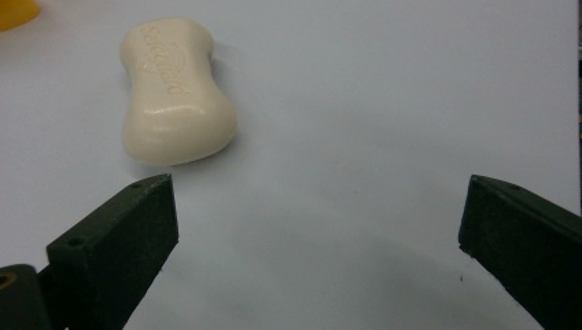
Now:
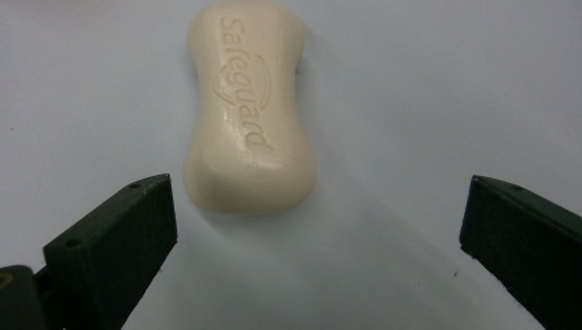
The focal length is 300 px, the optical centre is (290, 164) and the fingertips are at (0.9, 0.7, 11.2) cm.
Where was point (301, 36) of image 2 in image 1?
[207, 34]
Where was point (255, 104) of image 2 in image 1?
[173, 70]
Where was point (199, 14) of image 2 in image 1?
[126, 34]
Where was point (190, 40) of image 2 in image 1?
[121, 54]
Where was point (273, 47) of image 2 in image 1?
[184, 37]
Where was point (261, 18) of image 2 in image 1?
[172, 23]
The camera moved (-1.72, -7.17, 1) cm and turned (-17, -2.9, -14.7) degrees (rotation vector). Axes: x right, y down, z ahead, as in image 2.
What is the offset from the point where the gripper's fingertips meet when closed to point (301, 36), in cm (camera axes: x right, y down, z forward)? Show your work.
Same point in image 1: (207, 34)
Lens distortion: small
Without the rotation = (207, 34) rotated by (17, 2.9, 14.7) degrees = (263, -108)
Parallax in y = -108 − 36 = -144 px
Pixels from centre = -108 − 164 = -272 px
Depth = (focal length × move down − pixels from centre × move ahead) ÷ parallax = (300 × (-7.17) − (-272) × 1) ÷ (-144) = (-2151 − (-272)) ÷ (-144) = -1879 ÷ (-144) = 13.0 cm
Right of the camera = (x − centre x) × depth ÷ focal length = (301 − 290) × 13.0 ÷ 300 = 0.5 cm
Down from the camera = (y − centre y) × depth ÷ focal length = (36 − 164) × 13.0 ÷ 300 = -5.5 cm
From the fingertips = (right, down, depth) − fingertips = (0.5, -5.5, 13.0) − (0.9, 0.7, 11.2) = (-0.4, -6.2, 1.8) cm
Between the fingers? no
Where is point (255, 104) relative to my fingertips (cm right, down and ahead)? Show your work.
Same point in image 1: (173, 70)
Lens distortion: small
Without the rotation = (173, 70) rotated by (17, 2.9, 14.7) degrees = (216, -69)
Parallax in y = -69 − 104 = -173 px
Pixels from centre = -69 − 164 = -233 px
Depth = (focal length × move down − pixels from centre × move ahead) ÷ parallax = (300 × (-7.17) − (-233) × 1) ÷ (-173) = (-2151 − (-233)) ÷ (-173) = -1918 ÷ (-173) = 11.1 cm
Right of the camera = (x − centre x) × depth ÷ focal length = (255 − 290) × 11.1 ÷ 300 = -1.3 cm
Down from the camera = (y − centre y) × depth ÷ focal length = (104 − 164) × 11.1 ÷ 300 = -2.2 cm
From the fingertips = (right, down, depth) − fingertips = (-1.3, -2.2, 11.1) − (0.9, 0.7, 11.2) = (-2.2, -2.9, -0.1) cm
Between the fingers? no
